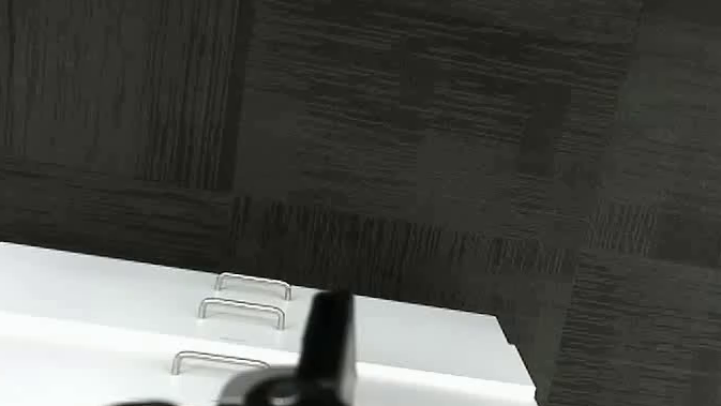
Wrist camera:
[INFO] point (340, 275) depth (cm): 146
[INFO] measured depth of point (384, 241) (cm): 145
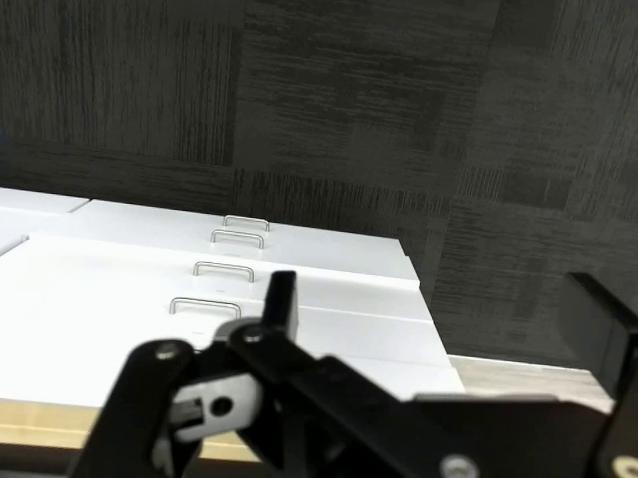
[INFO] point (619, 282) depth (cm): 151
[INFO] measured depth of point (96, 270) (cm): 93
